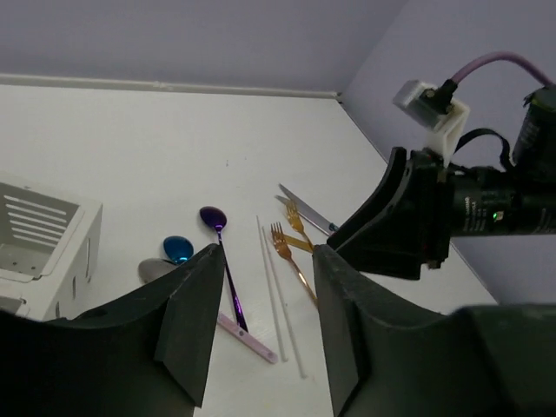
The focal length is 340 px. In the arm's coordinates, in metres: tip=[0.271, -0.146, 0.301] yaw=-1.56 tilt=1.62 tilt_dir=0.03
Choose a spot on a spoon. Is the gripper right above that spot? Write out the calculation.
Spoon: pixel (178, 248)
Where the gripper would land: (153, 403)
Gap right in the picture ≈ -0.013 m (measured in the arm's xy plane; from this camera angle, the point appears right of the landing spot)
Gap up in the picture ≈ 0.184 m
Picture right, in the arm's axes = (cos(yaw), sin(yaw)) = (cos(-1.56), sin(-1.56)) = (0.011, -1.000)
Picture up, in the arm's axes = (-sin(yaw), cos(yaw)) = (1.000, 0.011)
Move = gap right × picture right + gap up × picture up = -0.013 × (0.011, -1.000) + 0.184 × (1.000, 0.011) = (0.184, 0.015) m
Target = tip + move = (0.271, -0.146) + (0.184, 0.015) = (0.455, -0.131) m
Length of the move = √(0.184² + 0.015²) = 0.185 m
Lined up (within 0.02 m)? 0.185 ≥ 0.02, so no
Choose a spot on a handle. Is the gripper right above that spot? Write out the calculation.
Handle: pixel (238, 310)
Where the gripper would land: (153, 403)
Gap right in the picture ≈ 0.080 m
Gap up in the picture ≈ 0.116 m
Picture right, in the arm's axes = (cos(yaw), sin(yaw)) = (cos(-1.56), sin(-1.56)) = (0.011, -1.000)
Picture up, in the arm's axes = (-sin(yaw), cos(yaw)) = (1.000, 0.011)
Move = gap right × picture right + gap up × picture up = 0.080 × (0.011, -1.000) + 0.116 × (1.000, 0.011) = (0.117, -0.079) m
Target = tip + move = (0.271, -0.146) + (0.117, -0.079) = (0.388, -0.225) m
Length of the move = √(0.117² + (-0.079)²) = 0.141 m
Lined up (within 0.02 m)? 0.141 ≥ 0.02, so no
